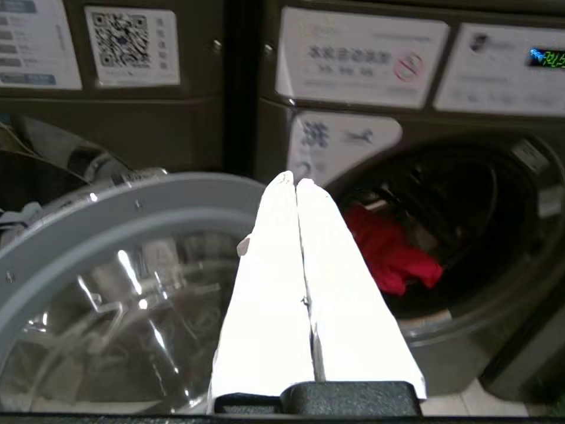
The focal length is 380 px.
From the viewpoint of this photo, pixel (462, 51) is 48 centimetres away.
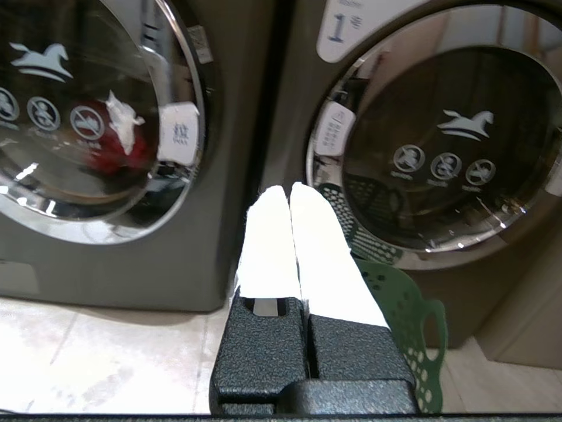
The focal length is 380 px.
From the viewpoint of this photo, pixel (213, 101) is 68 centimetres away.
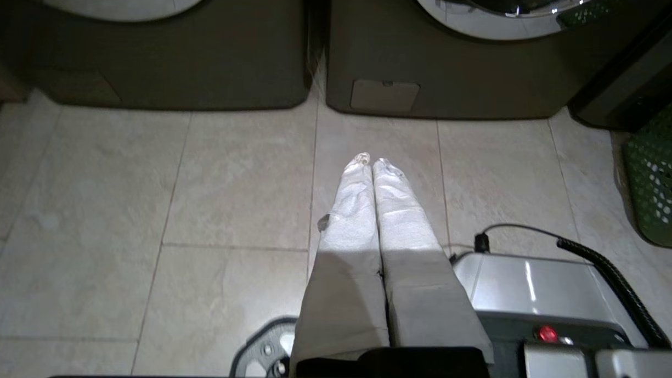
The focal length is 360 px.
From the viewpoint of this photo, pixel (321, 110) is 100 centimetres away.
